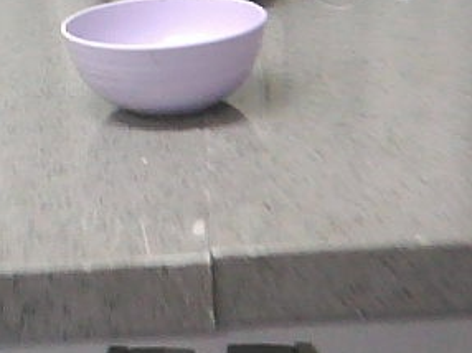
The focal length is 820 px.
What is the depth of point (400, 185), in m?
0.43
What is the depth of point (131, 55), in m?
0.49
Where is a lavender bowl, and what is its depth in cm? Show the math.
Location: (170, 53)
Opposite edges: (70, 54), (256, 54)
Apparent size = 256 - 70 = 186 px
Actual size ≈ 11.7 cm
Distance = focal length × actual size / apparent size = 820 × 11.7 / 186 = 51.6 cm
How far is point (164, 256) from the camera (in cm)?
37.5
